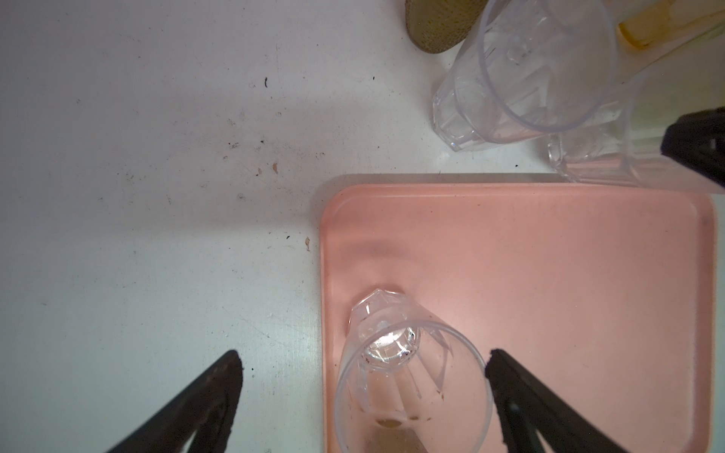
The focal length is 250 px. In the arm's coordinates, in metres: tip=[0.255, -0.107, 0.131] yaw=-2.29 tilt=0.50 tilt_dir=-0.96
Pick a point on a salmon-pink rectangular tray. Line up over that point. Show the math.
Salmon-pink rectangular tray: at (567, 274)
Spot straight below the gripper: (343, 290)
Offset right in the image ≈ 0.210 m
Offset up in the image ≈ 0.007 m
Image right, in the arm's axes = (cos(yaw), sin(yaw)) = (cos(-2.29), sin(-2.29)) = (-0.659, -0.752)
Image up, in the arm's axes = (-sin(yaw), cos(yaw)) = (0.752, -0.659)
Move = offset right × image right + offset up × image up = 0.210 × (-0.659, -0.752) + 0.007 × (0.752, -0.659) = (-0.133, -0.163) m
Goal = tip + move = (0.255, -0.107) + (-0.133, -0.163) = (0.122, -0.270) m
Length of the move = √((-0.133)² + (-0.163)²) = 0.210 m
Lined up already (within 0.02 m)? 0.210 ≥ 0.02, so no
